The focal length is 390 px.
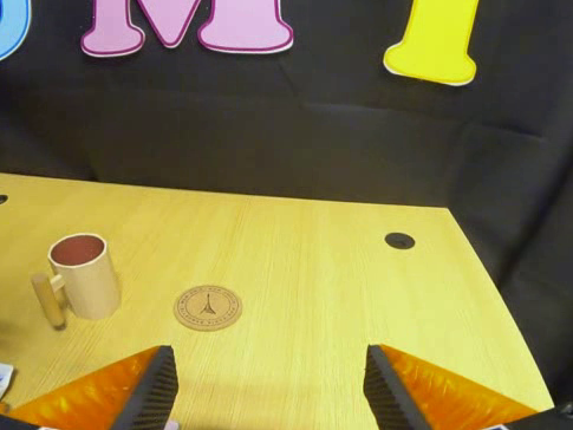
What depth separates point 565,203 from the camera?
62.0 centimetres

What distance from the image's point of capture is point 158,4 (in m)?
0.48

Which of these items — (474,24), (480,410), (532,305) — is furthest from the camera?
(532,305)

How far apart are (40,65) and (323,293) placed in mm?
655

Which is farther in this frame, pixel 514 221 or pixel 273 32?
pixel 514 221

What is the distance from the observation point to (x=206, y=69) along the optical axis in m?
0.56

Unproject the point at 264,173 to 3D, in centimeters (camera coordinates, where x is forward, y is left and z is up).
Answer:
(70.8, 4.2, 8.9)

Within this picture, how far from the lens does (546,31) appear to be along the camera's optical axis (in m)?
0.48

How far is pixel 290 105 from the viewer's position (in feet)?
2.01

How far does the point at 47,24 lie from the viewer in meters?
0.48

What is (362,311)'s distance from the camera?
0.47 m

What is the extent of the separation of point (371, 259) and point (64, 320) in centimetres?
44.9

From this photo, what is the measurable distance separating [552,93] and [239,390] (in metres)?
0.75

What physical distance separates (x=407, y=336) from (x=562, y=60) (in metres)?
0.62

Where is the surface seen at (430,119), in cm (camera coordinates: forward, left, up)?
(61.7, -25.8, 18.5)

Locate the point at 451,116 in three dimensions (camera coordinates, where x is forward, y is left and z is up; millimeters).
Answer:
(609, -298, 192)

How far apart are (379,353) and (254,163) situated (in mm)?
585

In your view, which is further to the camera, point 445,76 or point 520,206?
point 520,206

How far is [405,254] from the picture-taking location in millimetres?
597

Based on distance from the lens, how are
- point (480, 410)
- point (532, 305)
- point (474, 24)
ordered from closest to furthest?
point (480, 410) < point (474, 24) < point (532, 305)

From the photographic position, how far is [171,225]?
635mm

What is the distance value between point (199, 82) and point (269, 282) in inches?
15.04
